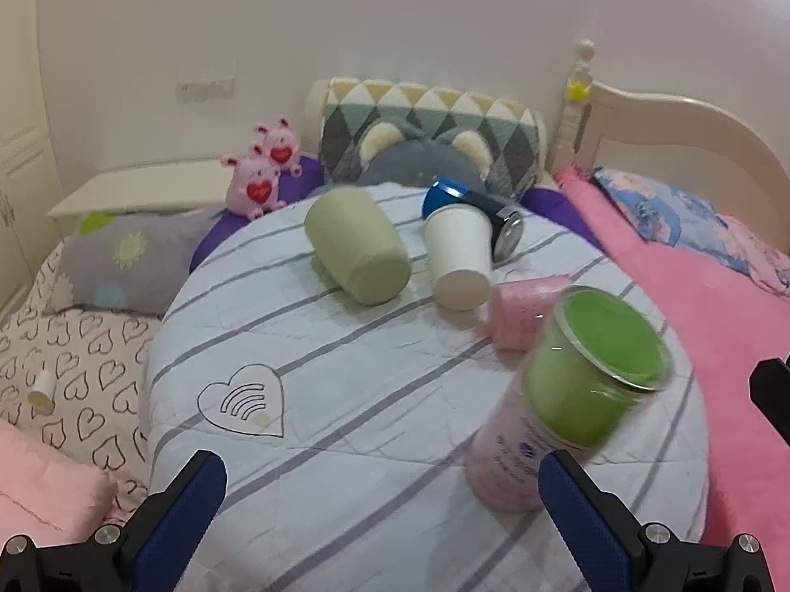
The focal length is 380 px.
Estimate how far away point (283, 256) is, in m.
0.382
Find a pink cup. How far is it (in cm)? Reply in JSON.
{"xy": [519, 304], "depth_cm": 28.3}
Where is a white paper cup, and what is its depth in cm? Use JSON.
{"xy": [457, 232], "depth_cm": 33.3}
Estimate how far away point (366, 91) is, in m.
0.959
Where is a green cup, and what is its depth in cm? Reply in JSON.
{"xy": [597, 359], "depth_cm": 13.2}
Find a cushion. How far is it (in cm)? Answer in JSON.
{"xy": [126, 262], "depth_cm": 87.2}
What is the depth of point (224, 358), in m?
0.279
